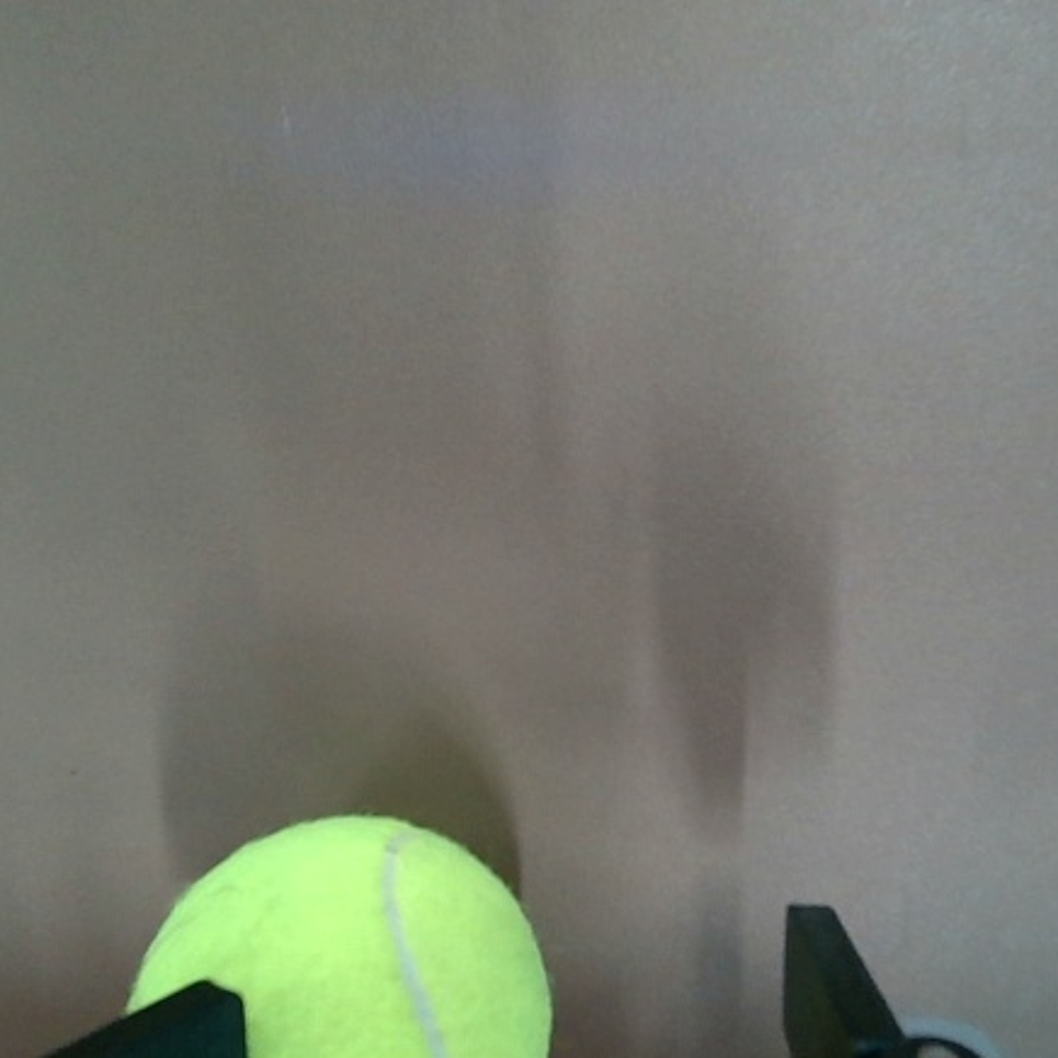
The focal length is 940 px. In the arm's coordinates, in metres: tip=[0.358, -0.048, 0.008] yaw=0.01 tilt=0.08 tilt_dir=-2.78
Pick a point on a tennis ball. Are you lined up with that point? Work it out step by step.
Tennis ball: at (372, 947)
Going straight down, the gripper lands at: (519, 928)
Gap right in the image ≈ -0.016 m
Gap up in the image ≈ 0.014 m, ignoring height (the point only appears below the landing spot because of the viewpoint)
Image right, in the arm's axes = (cos(yaw), sin(yaw)) = (cos(0.01), sin(0.01)) = (1.000, 0.010)
Image up, in the arm's axes = (-sin(yaw), cos(yaw)) = (-0.010, 1.000)
Move = gap right × image right + gap up × image up = -0.016 × (1.000, 0.010) + 0.014 × (-0.010, 1.000) = (-0.016, 0.014) m
New position = tip + move = (0.358, -0.048) + (-0.016, 0.014) = (0.342, -0.034) m
Length of the move = √((-0.016)² + 0.014²) = 0.021 m
Lined up (within 0.02 m)? 0.021 ≥ 0.02, so no
